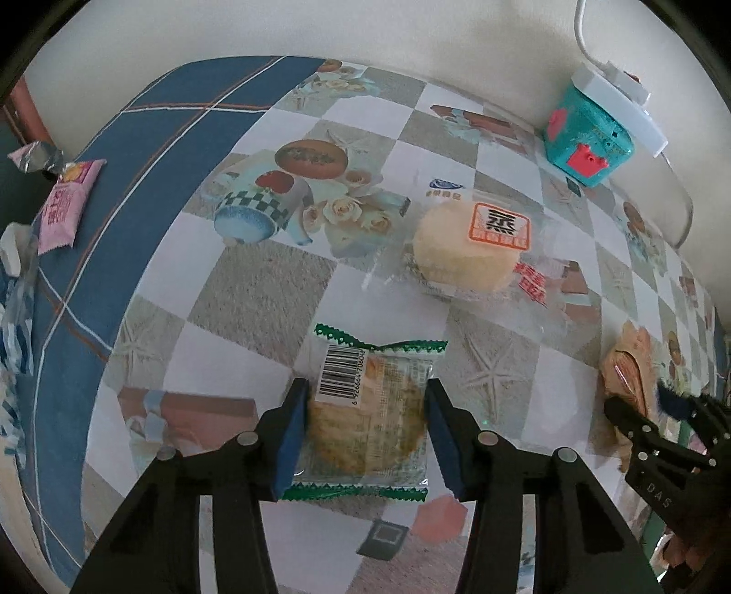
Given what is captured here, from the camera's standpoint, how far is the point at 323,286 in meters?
0.147

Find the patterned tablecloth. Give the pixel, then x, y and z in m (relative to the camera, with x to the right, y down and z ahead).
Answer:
(256, 293), at (-0.057, -0.011, 0.142)

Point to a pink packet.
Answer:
(64, 206)

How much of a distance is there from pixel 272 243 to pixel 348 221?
4.7 cm

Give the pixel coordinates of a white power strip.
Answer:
[617, 101]

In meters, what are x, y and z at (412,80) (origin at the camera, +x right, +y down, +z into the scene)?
(0.054, -0.260, 0.228)

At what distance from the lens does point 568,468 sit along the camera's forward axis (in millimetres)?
53

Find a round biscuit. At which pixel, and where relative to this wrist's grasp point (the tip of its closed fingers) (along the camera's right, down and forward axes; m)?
[366, 421], offset (0.001, 0.006, -0.028)

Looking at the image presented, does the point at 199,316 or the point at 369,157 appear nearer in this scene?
the point at 199,316

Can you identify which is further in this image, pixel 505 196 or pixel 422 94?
pixel 422 94

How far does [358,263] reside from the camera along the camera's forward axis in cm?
15.3

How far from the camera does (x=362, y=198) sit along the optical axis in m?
0.167

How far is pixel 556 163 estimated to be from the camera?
0.214 metres

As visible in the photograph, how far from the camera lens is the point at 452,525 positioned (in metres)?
0.114

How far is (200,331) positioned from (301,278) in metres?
0.063

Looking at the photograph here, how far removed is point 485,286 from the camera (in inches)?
4.70

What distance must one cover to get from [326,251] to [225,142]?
0.140 m

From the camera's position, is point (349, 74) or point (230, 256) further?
point (349, 74)

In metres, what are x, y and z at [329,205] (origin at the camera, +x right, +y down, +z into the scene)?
(-0.021, -0.066, 0.163)

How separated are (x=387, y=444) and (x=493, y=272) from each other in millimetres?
86

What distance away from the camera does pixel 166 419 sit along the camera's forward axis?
0.115 meters
